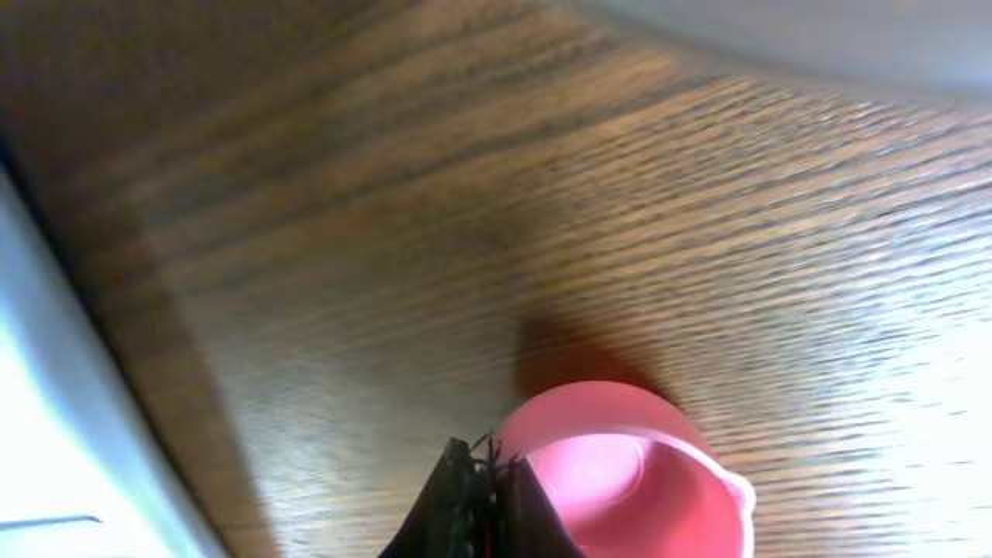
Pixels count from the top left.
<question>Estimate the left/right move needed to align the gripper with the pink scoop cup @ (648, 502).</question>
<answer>3.2 centimeters right</answer>
